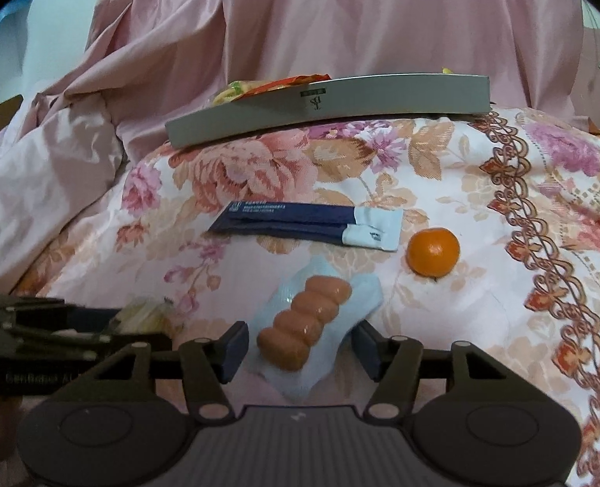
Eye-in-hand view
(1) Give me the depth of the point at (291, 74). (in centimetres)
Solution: Roughly 46.7 centimetres from the viewpoint.
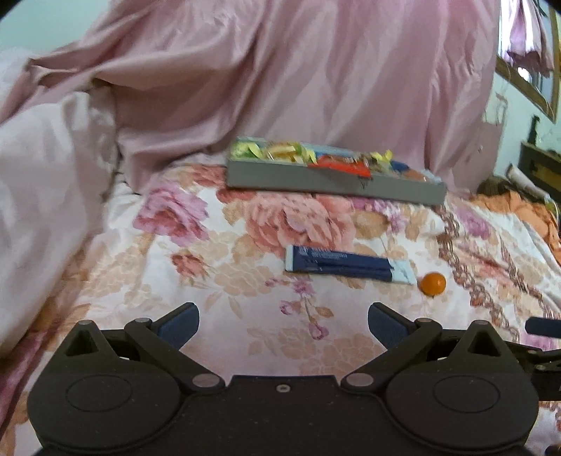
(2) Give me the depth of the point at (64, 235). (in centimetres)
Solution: Roughly 19.2 centimetres from the viewpoint.
